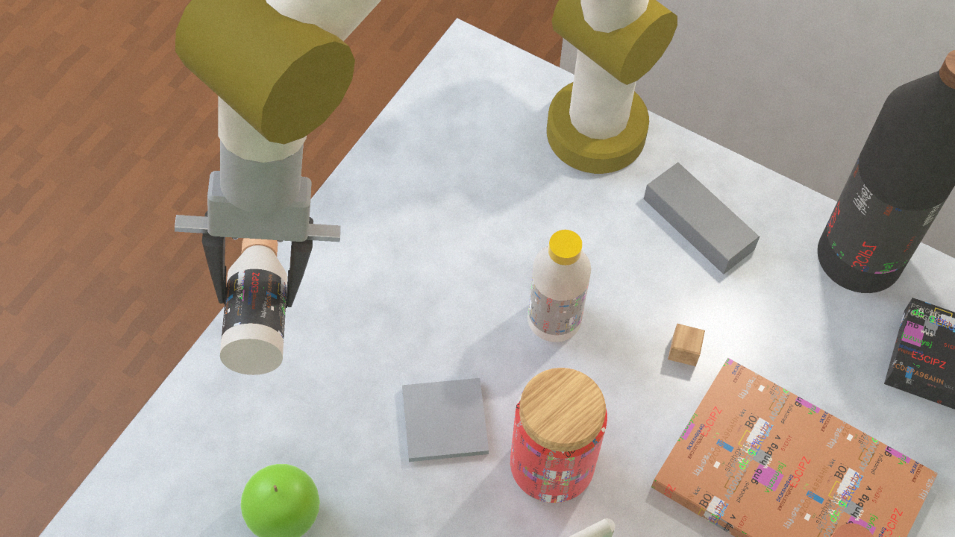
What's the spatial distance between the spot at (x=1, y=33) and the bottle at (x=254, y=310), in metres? 1.46 m.
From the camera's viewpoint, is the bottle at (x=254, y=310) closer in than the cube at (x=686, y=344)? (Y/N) Y.
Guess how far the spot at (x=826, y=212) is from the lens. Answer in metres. 1.37 m.
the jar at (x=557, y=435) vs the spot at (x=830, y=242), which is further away The spot at (x=830, y=242).
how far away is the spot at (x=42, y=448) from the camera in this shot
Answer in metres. 1.89 m.
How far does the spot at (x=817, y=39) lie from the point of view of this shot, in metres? 1.67 m.
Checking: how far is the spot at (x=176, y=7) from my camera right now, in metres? 2.30 m.
